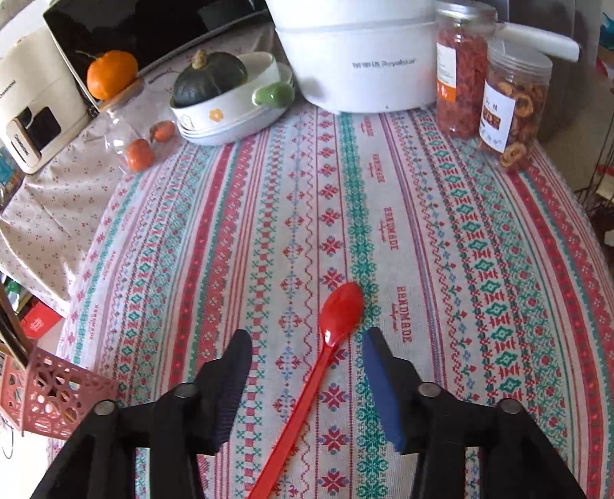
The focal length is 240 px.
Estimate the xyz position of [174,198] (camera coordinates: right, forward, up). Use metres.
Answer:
(-0.163, 0.313, 0.073)

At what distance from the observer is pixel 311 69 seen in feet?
0.883

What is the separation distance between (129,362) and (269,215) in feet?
0.639

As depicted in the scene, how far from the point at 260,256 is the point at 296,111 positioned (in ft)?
0.745

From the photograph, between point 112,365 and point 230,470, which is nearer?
point 230,470

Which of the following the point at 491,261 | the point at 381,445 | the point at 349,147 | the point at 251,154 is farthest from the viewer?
the point at 251,154

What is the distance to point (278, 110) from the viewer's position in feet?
1.046

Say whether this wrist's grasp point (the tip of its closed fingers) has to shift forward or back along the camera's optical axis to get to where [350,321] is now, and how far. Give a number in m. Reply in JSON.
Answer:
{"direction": "forward", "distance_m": 0.052}

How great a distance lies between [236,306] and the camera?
21.7 centimetres

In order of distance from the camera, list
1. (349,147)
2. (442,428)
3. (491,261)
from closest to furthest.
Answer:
(442,428), (491,261), (349,147)

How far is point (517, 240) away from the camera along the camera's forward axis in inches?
7.20

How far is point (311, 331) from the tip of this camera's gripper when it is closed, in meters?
0.065

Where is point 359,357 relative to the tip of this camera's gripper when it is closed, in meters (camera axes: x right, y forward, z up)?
(0.032, 0.045, -0.029)

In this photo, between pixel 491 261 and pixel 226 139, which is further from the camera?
pixel 226 139

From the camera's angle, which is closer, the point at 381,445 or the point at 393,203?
the point at 381,445

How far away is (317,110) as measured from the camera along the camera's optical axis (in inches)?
13.36

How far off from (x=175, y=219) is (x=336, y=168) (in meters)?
0.183

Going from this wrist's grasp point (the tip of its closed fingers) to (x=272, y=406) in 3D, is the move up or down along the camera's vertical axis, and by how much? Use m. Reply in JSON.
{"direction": "down", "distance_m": 0.063}

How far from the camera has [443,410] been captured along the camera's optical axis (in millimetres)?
66

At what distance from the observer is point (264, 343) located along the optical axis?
196mm

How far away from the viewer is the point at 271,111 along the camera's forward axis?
1.021 feet

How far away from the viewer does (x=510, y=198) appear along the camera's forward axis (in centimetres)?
20.3

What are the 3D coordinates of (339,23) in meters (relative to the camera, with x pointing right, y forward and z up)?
(0.030, 0.198, 0.222)

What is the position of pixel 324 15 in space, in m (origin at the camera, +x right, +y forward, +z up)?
(0.016, 0.194, 0.231)

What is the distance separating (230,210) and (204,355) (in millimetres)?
146

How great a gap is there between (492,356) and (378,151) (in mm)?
218

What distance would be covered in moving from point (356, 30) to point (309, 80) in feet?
0.317
